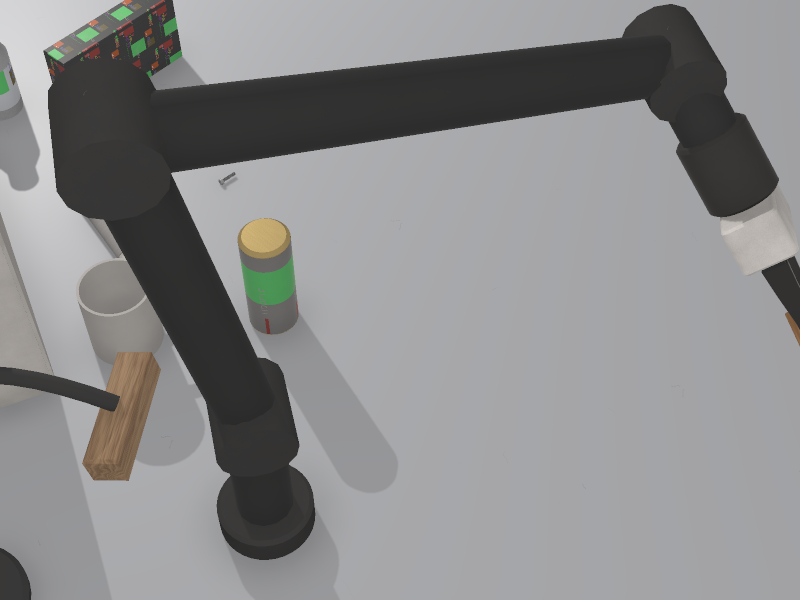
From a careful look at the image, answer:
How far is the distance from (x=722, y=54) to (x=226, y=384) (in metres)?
0.93

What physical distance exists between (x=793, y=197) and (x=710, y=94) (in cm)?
43.6

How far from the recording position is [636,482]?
1234 mm

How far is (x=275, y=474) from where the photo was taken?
3.630 feet

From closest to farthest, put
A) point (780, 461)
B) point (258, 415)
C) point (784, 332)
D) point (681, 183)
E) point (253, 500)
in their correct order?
point (258, 415) < point (253, 500) < point (780, 461) < point (784, 332) < point (681, 183)

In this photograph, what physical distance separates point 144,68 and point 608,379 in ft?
2.32

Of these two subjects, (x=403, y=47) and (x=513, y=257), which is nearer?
(x=513, y=257)

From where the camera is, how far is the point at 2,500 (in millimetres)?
1221

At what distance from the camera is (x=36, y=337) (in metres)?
1.24

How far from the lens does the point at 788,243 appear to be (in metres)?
1.08

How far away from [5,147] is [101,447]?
80.2cm

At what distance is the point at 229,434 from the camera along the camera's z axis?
1026mm

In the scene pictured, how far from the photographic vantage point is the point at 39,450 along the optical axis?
1.26m

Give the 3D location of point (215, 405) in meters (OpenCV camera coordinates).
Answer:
(-0.148, 0.084, 1.009)

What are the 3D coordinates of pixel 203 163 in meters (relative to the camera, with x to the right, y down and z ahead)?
(-0.128, -0.089, 0.820)

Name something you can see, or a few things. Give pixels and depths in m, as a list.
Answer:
- mug (114, 296): 1.341 m

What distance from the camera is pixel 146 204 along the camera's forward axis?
0.79 m

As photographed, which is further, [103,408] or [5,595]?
[5,595]
